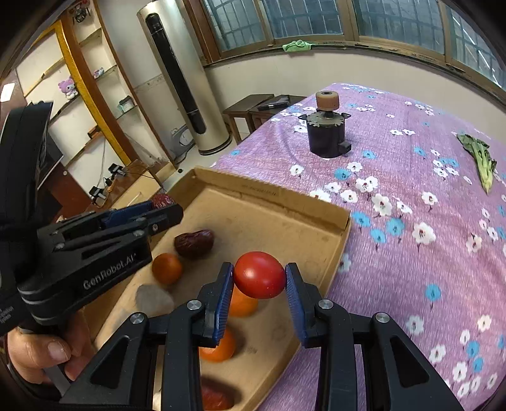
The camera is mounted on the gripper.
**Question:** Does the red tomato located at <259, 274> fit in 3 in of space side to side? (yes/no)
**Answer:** yes

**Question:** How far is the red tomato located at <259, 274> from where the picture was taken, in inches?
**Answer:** Estimated at 4.1 in.

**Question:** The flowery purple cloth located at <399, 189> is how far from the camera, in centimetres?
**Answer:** It's 19.1 cm away.

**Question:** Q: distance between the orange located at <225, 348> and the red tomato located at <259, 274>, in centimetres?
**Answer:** I'd say 7.4 cm.

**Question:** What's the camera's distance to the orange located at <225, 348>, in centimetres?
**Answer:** I'd estimate 12.1 cm.

